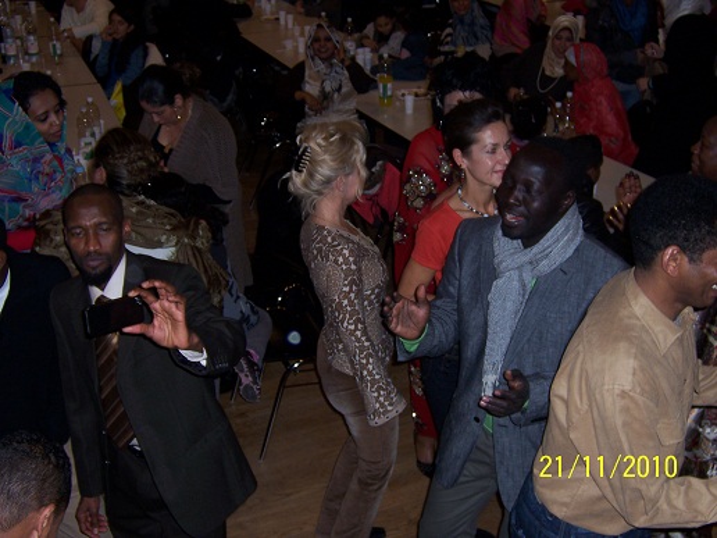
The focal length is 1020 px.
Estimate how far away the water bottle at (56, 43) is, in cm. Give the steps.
Edges: (52, 18), (57, 63)
Real size ≈ 33.5 cm
Size in the image = √((57 − 52)² + (63 − 18)²) = 45 px
Distance from the camera = focal length × real size / size in the image = 1020 × 33.5 / 45 = 759.3 cm
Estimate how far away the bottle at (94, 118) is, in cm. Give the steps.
Edges: (87, 96), (99, 138)
Real size ≈ 23.9 cm
Size in the image = √((99 − 87)² + (138 − 96)²) = 44 px
Distance from the camera = focal length × real size / size in the image = 1020 × 23.9 / 44 = 554.0 cm
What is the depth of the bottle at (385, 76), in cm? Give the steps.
Edges: (384, 53), (385, 106)
Real size ≈ 32.9 cm
Size in the image = √((385 − 384)² + (106 − 53)²) = 53 px
Distance from the camera = focal length × real size / size in the image = 1020 × 32.9 / 53 = 633.2 cm
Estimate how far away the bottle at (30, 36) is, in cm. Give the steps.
Edges: (27, 17), (34, 62)
Real size ≈ 35.0 cm
Size in the image = √((34 − 27)² + (62 − 17)²) = 46 px
Distance from the camera = focal length × real size / size in the image = 1020 × 35.0 / 46 = 776.1 cm
